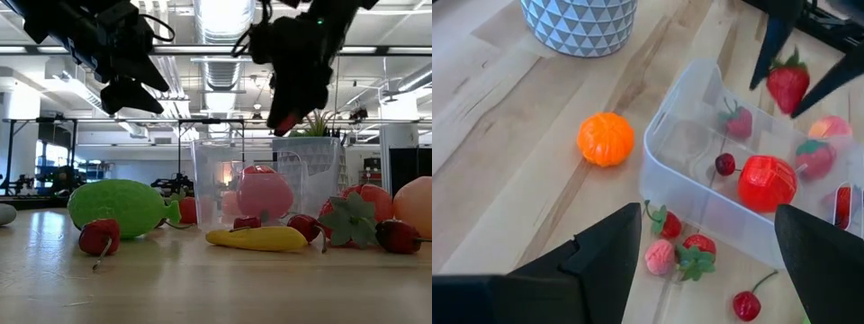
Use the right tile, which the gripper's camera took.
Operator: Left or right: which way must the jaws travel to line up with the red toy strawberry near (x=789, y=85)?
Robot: right
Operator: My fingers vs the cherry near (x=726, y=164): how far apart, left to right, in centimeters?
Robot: right: 3.6 centimeters
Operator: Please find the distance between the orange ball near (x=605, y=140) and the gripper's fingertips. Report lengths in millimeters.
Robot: around 179 millimeters
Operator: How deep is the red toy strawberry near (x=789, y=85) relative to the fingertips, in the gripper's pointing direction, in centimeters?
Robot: around 13.2 centimeters
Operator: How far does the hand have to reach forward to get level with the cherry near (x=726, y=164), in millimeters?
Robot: around 197 millimeters
